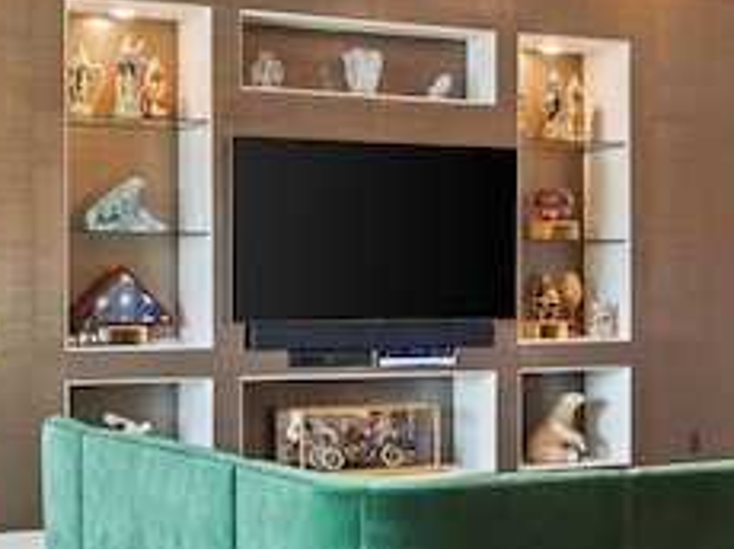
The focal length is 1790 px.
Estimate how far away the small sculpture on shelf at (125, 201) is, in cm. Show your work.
Opposite edges: (81, 225), (169, 225)
Physical span ~ 39.7 cm
Span in the image = 169 - 81 = 88 px
Distance = focal length * physical span / span in the image = 1790 * 39.7 / 88 = 807.5 cm
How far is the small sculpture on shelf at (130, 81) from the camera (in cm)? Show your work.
Opposite edges: (129, 34), (128, 118)
Physical span ~ 38.2 cm
Span in the image = sqrt((129 - 128)**2 + (118 - 34)**2) = 84 px
Distance = focal length * physical span / span in the image = 1790 * 38.2 / 84 = 814.0 cm
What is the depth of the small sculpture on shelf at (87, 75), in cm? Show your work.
Opposite edges: (82, 42), (82, 116)
Physical span ~ 33.1 cm
Span in the image = 116 - 42 = 74 px
Distance = focal length * physical span / span in the image = 1790 * 33.1 / 74 = 800.7 cm
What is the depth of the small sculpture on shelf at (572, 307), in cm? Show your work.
Opposite edges: (571, 270), (573, 337)
Physical span ~ 35.5 cm
Span in the image = sqrt((573 - 571)**2 + (337 - 270)**2) = 67 px
Distance = focal length * physical span / span in the image = 1790 * 35.5 / 67 = 948.4 cm
